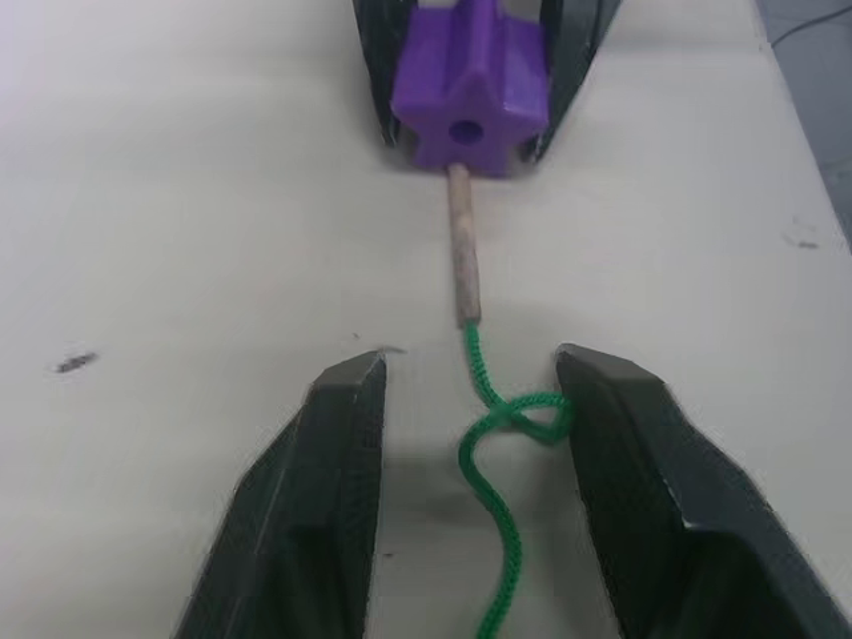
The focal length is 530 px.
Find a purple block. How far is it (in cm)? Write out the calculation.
Location: (471, 73)
Endpoints: (394, 87), (546, 87)
Apparent size = 546 - 394 = 152 px
Physical size ≈ 3.0 cm
Distance from the camera = focal length × physical size / apparent size = 530 × 3.0 / 152 = 10.5 cm
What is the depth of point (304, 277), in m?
0.112
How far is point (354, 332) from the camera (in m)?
0.106
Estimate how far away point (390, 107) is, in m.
0.105
